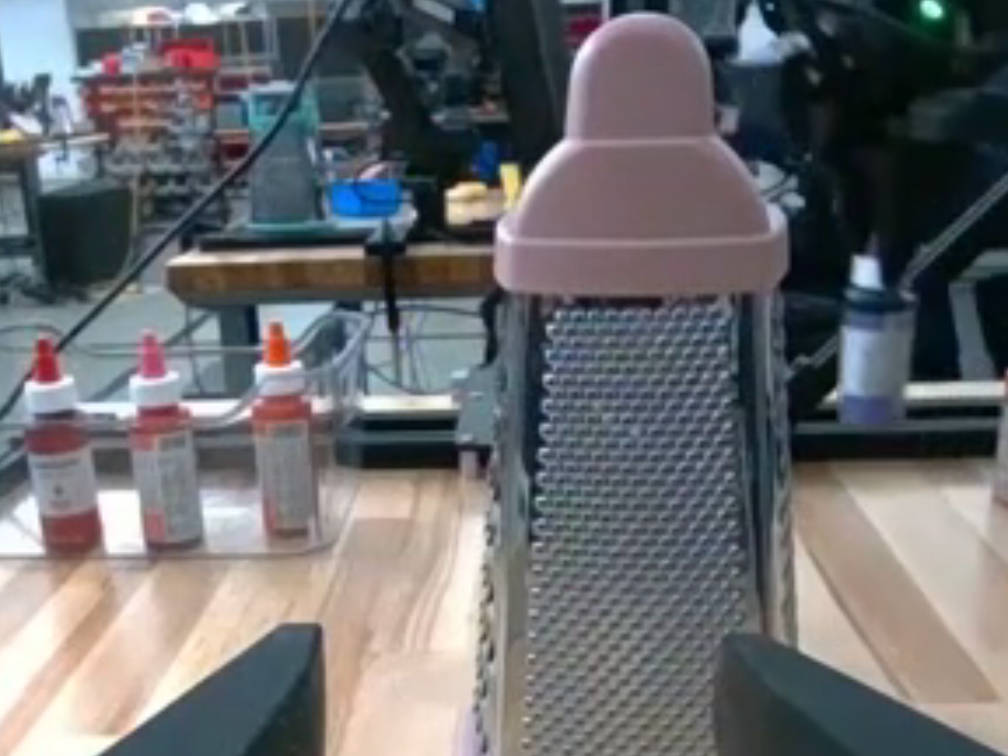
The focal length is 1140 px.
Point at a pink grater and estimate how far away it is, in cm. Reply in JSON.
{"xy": [628, 460], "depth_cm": 32.1}
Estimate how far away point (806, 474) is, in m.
0.73
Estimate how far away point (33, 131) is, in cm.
432.4
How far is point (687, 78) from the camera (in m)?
0.30
